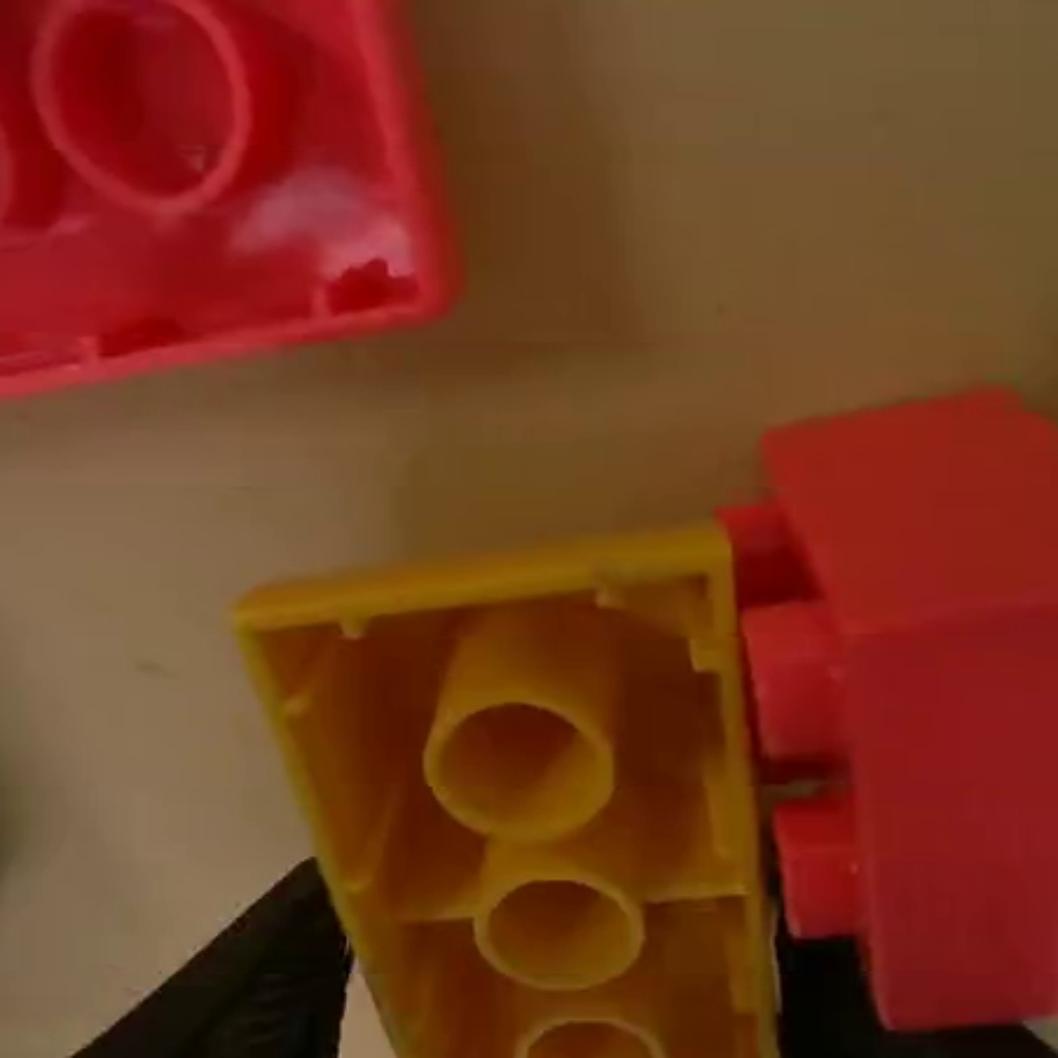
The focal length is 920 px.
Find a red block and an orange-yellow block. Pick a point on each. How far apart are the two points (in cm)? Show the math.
Red block: at (1000, 661), depth ≈ 4.7 cm
Orange-yellow block: at (513, 731), depth ≈ 6.9 cm
Gap in the image plane ≈ 2.7 cm
Depth gap = 6.9 - 4.7 = 2.2 cm
Total distance = sqrt(gap in the image plane^2 + depth gap^2) = sqrt(2.7^2 + 2.2^2) = 3.5 cm
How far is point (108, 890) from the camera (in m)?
0.10
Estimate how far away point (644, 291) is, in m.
0.07
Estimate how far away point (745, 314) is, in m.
0.07
